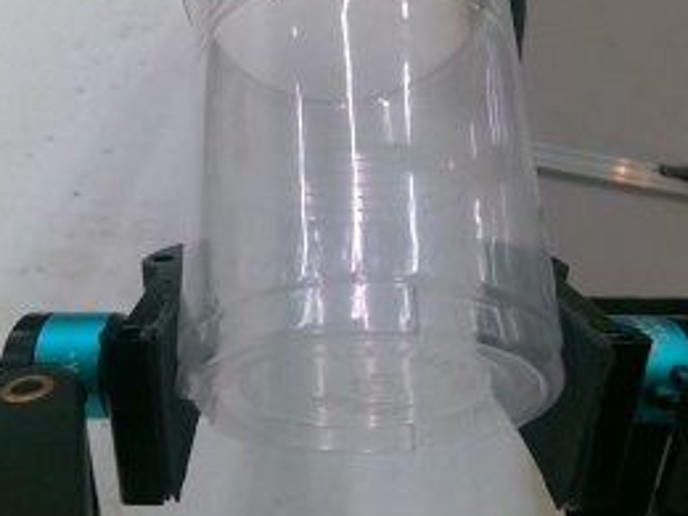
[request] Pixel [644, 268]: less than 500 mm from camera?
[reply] No.
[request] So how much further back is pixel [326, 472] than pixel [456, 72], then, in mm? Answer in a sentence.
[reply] Pixel [326, 472] sits deeper in the scene than pixel [456, 72], by 114 mm.
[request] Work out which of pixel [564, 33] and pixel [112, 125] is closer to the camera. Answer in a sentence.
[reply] Of pixel [564, 33] and pixel [112, 125], the camera is closer to pixel [112, 125].
